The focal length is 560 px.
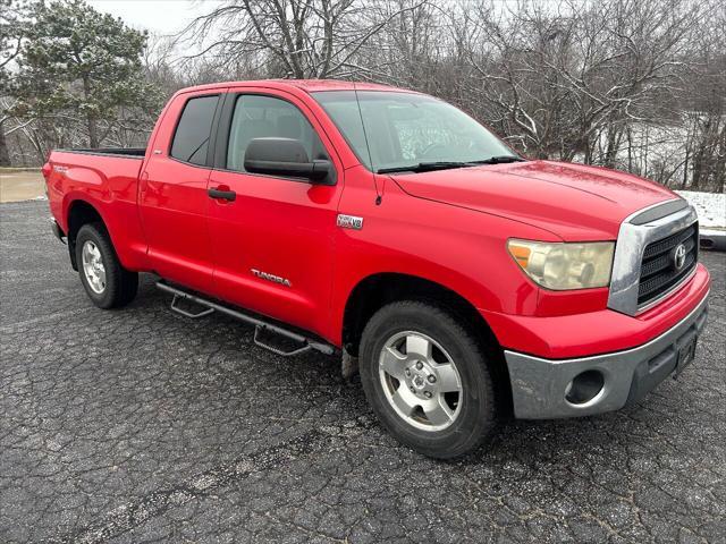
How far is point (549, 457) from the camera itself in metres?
2.75

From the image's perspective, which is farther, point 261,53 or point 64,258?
point 261,53

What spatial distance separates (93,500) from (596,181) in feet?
9.13

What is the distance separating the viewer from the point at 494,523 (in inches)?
90.8

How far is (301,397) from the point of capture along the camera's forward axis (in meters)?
3.39

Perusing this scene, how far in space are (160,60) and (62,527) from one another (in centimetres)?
1570

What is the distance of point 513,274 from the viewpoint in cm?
228

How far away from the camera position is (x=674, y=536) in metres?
2.22

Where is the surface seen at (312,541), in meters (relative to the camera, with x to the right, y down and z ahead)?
(-0.20, 1.07, 2.23)

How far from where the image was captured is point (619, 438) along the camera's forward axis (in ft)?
9.50

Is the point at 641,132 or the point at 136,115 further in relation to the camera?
the point at 136,115

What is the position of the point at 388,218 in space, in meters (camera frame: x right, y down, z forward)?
(0.12, -0.25, 2.66)

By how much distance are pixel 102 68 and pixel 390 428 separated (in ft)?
93.0

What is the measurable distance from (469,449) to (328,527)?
731 millimetres

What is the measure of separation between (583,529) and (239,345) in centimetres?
267

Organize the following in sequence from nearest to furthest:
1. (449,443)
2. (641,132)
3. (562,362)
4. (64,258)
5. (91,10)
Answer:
(562,362), (449,443), (64,258), (641,132), (91,10)

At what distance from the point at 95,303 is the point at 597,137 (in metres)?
10.1

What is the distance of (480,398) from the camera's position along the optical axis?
247cm

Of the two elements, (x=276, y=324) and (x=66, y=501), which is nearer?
(x=66, y=501)

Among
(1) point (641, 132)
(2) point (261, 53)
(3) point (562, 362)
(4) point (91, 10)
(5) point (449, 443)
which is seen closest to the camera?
(3) point (562, 362)

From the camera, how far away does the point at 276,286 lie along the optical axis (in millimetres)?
3258

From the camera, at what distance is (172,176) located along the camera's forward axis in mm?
3859

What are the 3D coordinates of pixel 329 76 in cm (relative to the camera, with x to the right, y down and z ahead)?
(-86, -504, 1454)
